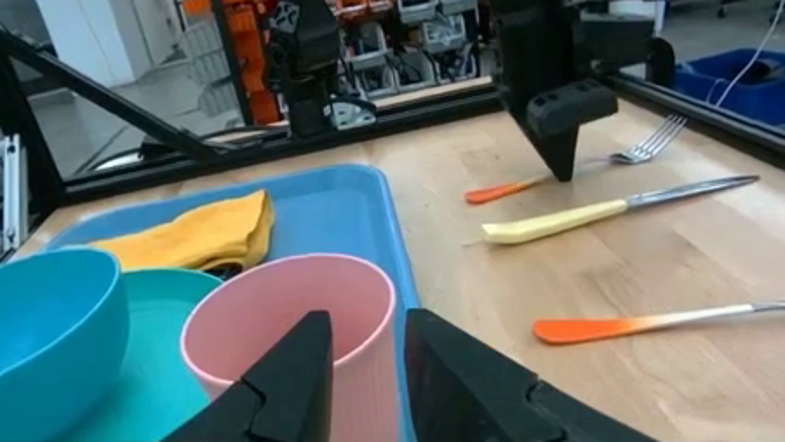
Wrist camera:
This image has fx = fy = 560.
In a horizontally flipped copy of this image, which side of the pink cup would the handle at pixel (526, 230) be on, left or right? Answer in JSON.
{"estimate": "left"}
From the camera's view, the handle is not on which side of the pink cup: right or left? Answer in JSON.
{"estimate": "left"}
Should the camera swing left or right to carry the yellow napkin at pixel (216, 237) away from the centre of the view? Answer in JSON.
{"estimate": "right"}
